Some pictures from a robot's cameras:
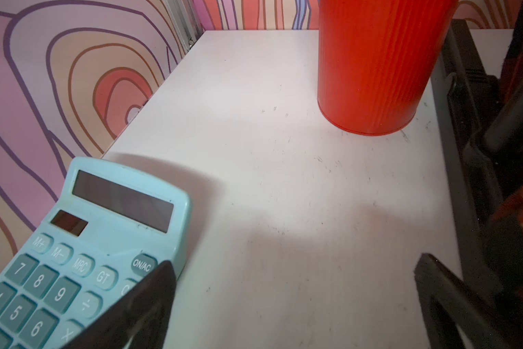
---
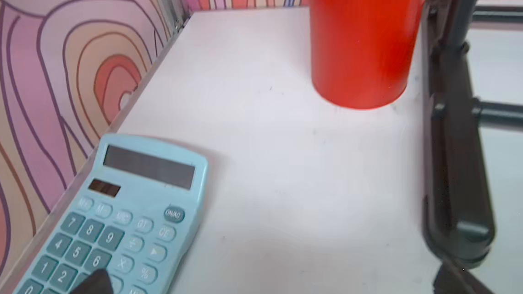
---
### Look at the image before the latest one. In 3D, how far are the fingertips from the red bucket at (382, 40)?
152 millimeters

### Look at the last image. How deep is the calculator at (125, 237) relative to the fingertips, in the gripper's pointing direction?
110 millimeters

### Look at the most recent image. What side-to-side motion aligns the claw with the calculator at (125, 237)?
105 millimeters left

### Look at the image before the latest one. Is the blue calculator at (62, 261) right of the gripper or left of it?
left

